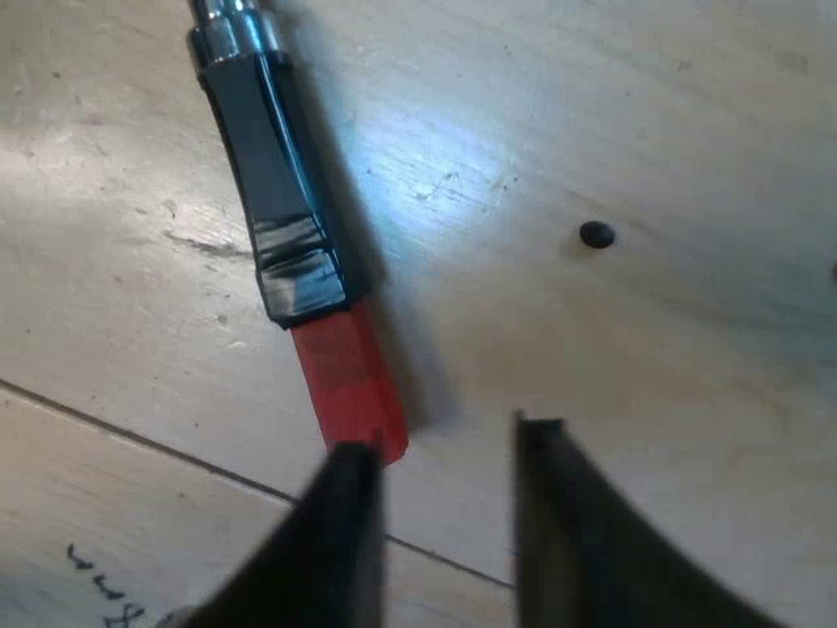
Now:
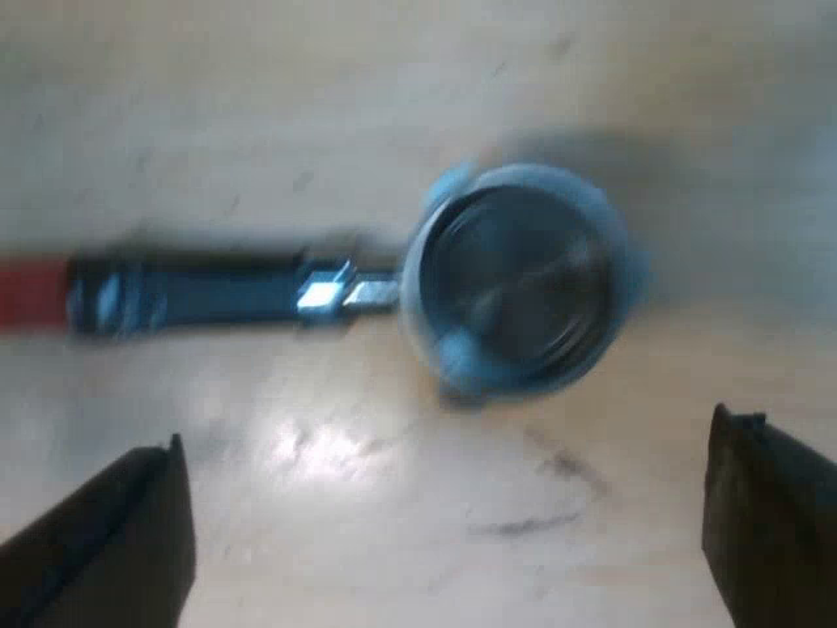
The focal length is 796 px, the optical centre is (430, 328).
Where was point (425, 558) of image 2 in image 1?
[109, 255]
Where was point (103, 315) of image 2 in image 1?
out of view
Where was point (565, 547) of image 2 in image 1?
[245, 286]
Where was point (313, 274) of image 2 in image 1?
out of view
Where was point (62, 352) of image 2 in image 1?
out of view
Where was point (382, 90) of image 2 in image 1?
out of view
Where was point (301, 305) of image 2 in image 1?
out of view
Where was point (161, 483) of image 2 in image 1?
on the gripper
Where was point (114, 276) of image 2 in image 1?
out of view
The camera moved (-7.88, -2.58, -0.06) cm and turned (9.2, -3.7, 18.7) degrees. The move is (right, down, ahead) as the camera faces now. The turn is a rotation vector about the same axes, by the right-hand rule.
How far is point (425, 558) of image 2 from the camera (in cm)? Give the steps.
Same point in image 1: (109, 255)
Lens distortion: small
With the camera's turn undone = (109, 255) rotated by (-9.2, 3.7, -18.7) degrees = (178, 478)
Parallax in x = 178 − 425 = -247 px
Pixels from centre = 178 − 430 = -252 px
Depth = (focal length × move right − pixels from centre × move ahead) ÷ parallax = (796 × (-7.88) − (-252) × (-0.06)) ÷ (-247) = (-6272.48 − 15.12) ÷ (-247) = -6287.6 ÷ (-247) = 25.5 cm
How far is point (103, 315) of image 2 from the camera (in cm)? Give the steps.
Same point in image 1: out of view, so can't triangulate
Depth ≈ 23.7 cm
